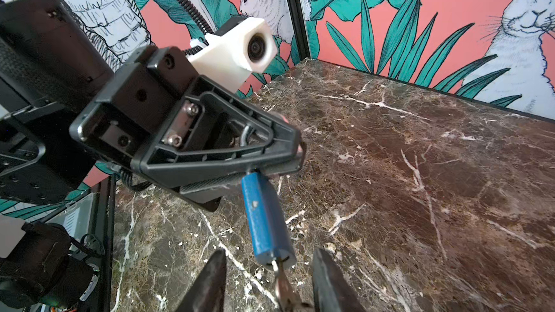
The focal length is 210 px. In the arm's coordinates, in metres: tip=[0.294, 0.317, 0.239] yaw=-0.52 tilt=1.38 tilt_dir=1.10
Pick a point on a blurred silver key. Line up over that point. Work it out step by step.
Blurred silver key: at (283, 287)
Going straight down, the gripper lands at: (264, 260)
Error right in the image: about 0.009 m
Error up in the image: about -0.012 m
Image right, in the arm's axes = (cos(yaw), sin(yaw)) = (cos(-0.52), sin(-0.52)) = (0.868, -0.497)
Image up, in the arm's axes = (-sin(yaw), cos(yaw)) = (0.497, 0.868)
Move = error right * image right + error up * image up = 0.009 * (0.868, -0.497) + (-0.012) * (0.497, 0.868) = (0.002, -0.015) m
Goal = tip + move = (0.294, 0.317) + (0.002, -0.015) = (0.296, 0.302) m
Length of the move = sqrt(0.002^2 + (-0.015)^2) = 0.015 m
Lined up before moving (within 0.02 m)? 0.015 < 0.02, so yes
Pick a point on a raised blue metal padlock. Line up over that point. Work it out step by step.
Raised blue metal padlock: at (266, 221)
Going straight down, the gripper lands at: (264, 260)
Error right in the image: about 0.006 m
Error up in the image: about 0.007 m
Image right, in the arm's axes = (cos(yaw), sin(yaw)) = (cos(-0.52), sin(-0.52)) = (0.868, -0.497)
Image up, in the arm's axes = (-sin(yaw), cos(yaw)) = (0.497, 0.868)
Move = error right * image right + error up * image up = 0.006 * (0.868, -0.497) + 0.007 * (0.497, 0.868) = (0.009, 0.003) m
Goal = tip + move = (0.294, 0.317) + (0.009, 0.003) = (0.303, 0.320) m
Length of the move = sqrt(0.009^2 + 0.003^2) = 0.009 m
Lined up before moving (within 0.02 m)? 0.009 < 0.02, so yes
